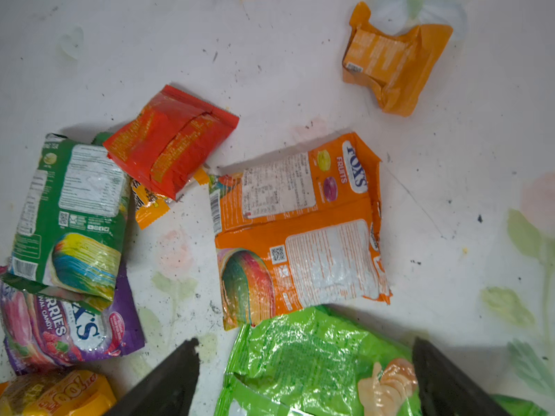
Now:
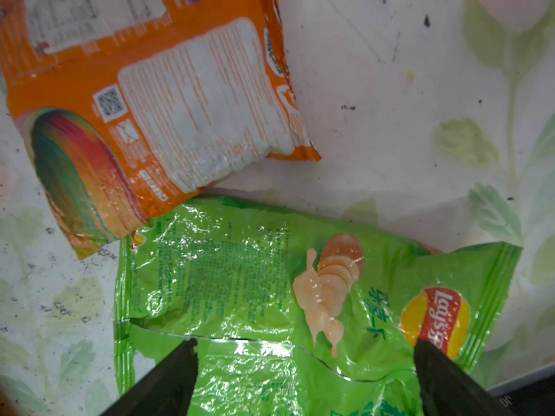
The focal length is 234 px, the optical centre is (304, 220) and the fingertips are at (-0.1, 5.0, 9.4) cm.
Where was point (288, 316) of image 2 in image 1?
[349, 406]
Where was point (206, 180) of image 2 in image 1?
[318, 303]
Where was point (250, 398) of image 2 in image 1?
out of view
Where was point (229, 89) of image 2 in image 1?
[347, 259]
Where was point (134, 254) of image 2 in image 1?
[251, 330]
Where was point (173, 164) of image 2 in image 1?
[303, 293]
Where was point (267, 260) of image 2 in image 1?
[340, 357]
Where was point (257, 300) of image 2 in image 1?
[327, 386]
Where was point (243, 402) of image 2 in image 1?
out of view
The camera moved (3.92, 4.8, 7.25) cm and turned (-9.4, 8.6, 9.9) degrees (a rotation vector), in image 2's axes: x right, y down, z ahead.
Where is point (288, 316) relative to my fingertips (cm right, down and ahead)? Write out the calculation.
Match in image 1: (349, 406)
Lens distortion: small
With the camera's turn undone = (349, 406) rotated by (9.4, -8.6, -9.9) degrees = (335, 341)
Parallax in x = 335 - 288 = 47 px
Pixels from centre = 335 - 304 = 31 px
Depth = (focal length * move right - pixels from centre * move ahead) / parallax = (234 * 3.92 - 31 * 7.25) / 47 = (917.28 - 224.75) / 47 = 692.53 / 47 = 14.7 cm
Right of the camera ≈ -1.0 cm
Down from the camera ≈ 5.6 cm
Offset = (right, down, depth) - fingertips = (-1.0, 5.6, 14.7) - (-0.1, 5.0, 9.4) = (-0.9, 0.6, 5.3) cm
Between the fingers? no
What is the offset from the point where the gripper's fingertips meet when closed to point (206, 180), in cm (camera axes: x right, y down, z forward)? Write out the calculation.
Match in image 1: (318, 303)
Lens distortion: small
With the camera's turn undone = (318, 303) rotated by (9.4, -8.6, -9.9) degrees = (293, 261)
Parallax in x = 293 - 206 = 87 px
Pixels from centre = 293 - 304 = -11 px
Depth = (focal length * move right - pixels from centre * move ahead) / parallax = (234 * 3.92 - (-11) * 7.25) / 87 = (917.28 - (-79.75)) / 87 = 997.03 / 87 = 11.5 cm
Right of the camera ≈ -4.8 cm
Down from the camera ≈ -1.8 cm
Offset = (right, down, depth) - fingertips = (-4.8, -1.8, 11.5) - (-0.1, 5.0, 9.4) = (-4.7, -6.8, 2.1) cm
Between the fingers? no
